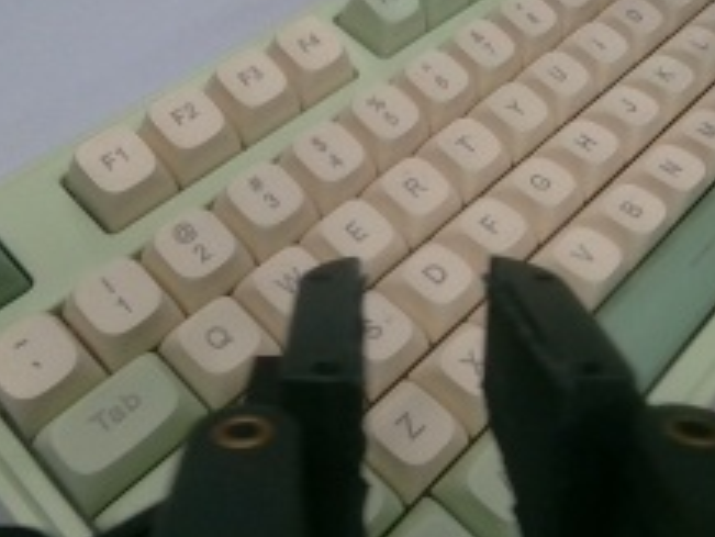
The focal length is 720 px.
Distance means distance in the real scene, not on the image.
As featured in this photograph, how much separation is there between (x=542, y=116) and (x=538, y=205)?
0.029 meters

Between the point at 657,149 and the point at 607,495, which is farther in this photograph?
the point at 657,149

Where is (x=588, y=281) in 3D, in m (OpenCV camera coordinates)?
(0.049, 0.003, 0.153)

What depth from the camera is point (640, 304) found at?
6.03 inches

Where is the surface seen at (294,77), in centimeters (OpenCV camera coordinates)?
(-1.5, -4.7, 17.5)

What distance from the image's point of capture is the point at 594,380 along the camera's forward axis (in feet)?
0.239

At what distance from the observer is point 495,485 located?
128mm

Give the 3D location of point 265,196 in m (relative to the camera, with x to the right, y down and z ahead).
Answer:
(-0.020, -0.016, 0.154)

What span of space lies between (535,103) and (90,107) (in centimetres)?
12.9

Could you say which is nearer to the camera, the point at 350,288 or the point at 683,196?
the point at 350,288

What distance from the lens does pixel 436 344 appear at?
14.6cm

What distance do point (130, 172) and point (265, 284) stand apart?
1.52 inches

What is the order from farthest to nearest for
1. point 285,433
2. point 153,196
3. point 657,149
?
1. point 657,149
2. point 153,196
3. point 285,433

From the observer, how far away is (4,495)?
0.407 feet

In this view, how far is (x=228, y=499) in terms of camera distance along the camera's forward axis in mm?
63

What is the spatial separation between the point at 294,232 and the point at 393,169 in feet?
0.092

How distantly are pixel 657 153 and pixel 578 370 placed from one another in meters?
0.120

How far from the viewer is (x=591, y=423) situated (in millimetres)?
73

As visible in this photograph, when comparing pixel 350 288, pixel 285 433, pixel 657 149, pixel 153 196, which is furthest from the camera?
pixel 657 149

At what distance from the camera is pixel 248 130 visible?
169 mm

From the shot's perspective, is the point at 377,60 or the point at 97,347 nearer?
the point at 97,347

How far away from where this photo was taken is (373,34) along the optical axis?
19.0 cm
